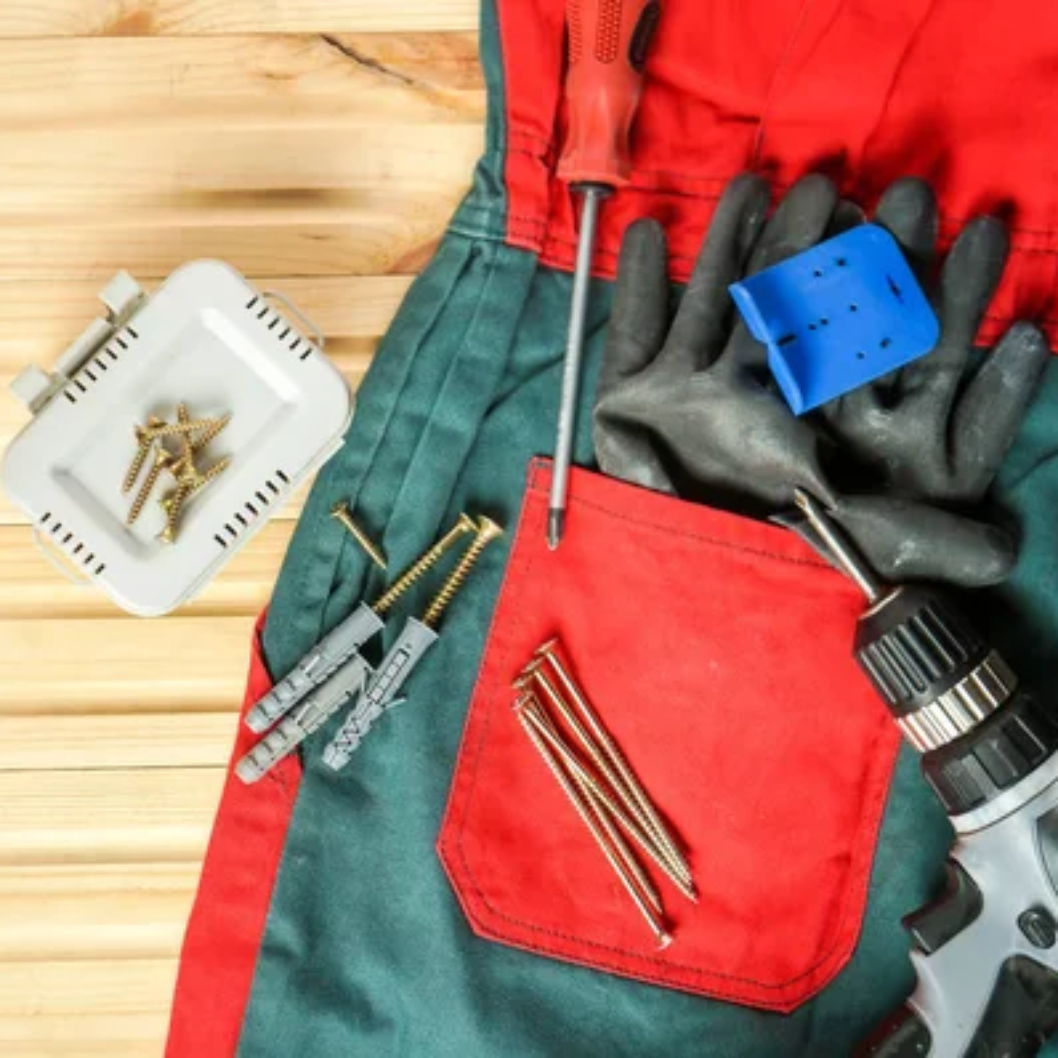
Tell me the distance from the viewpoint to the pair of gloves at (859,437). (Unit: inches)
26.1 in.

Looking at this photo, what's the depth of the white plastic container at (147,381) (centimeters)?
66.7 cm.

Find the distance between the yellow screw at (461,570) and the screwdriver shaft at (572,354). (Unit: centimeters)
9.6 cm.

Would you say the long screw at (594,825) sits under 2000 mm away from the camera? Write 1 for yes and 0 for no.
1

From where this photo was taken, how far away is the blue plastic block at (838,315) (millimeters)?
645 mm.

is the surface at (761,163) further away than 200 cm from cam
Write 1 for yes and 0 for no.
0

